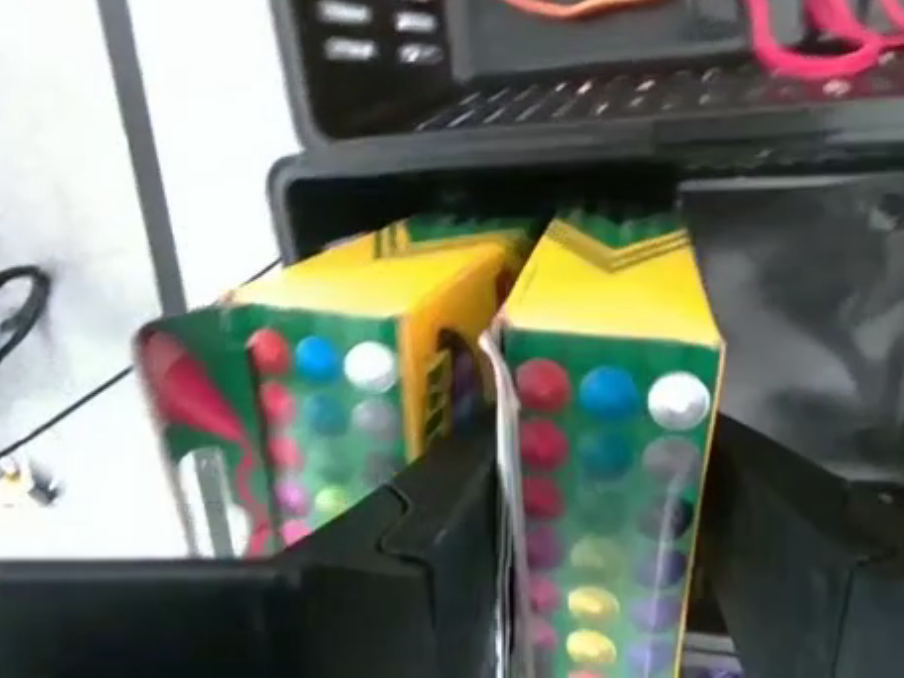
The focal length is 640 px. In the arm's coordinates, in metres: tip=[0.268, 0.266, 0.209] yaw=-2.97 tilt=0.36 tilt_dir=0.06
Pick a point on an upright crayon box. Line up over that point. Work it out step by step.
Upright crayon box: at (607, 421)
Spot straight below the gripper: (601, 438)
Error right in the image ≈ 0.007 m
Error up in the image ≈ 0.016 m
Image right, in the arm's axes = (cos(yaw), sin(yaw)) = (cos(-2.97), sin(-2.97)) = (-0.985, -0.171)
Image up, in the arm's axes = (-sin(yaw), cos(yaw)) = (0.171, -0.985)
Move = error right × image right + error up × image up = 0.007 × (-0.985, -0.171) + 0.016 × (0.171, -0.985) = (-0.004, -0.017) m
Target = tip + move = (0.268, 0.266) + (-0.004, -0.017) = (0.264, 0.249) m
Length of the move = √((-0.004)² + (-0.017)²) = 0.017 m
Lined up already (within 0.02 m)? 0.017 < 0.02, so yes
